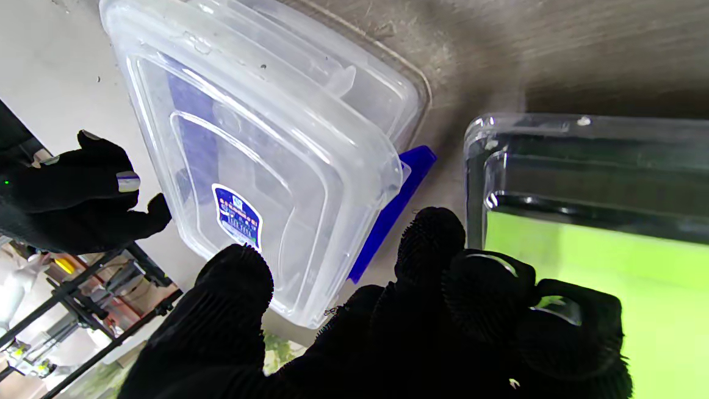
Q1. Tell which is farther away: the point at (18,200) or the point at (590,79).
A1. The point at (18,200)

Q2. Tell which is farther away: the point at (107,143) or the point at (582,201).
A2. The point at (107,143)

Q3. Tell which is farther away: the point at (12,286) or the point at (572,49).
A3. The point at (12,286)

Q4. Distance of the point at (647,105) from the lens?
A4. Approx. 12.0 centimetres

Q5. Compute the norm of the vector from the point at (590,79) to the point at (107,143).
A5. Approx. 30.4 centimetres

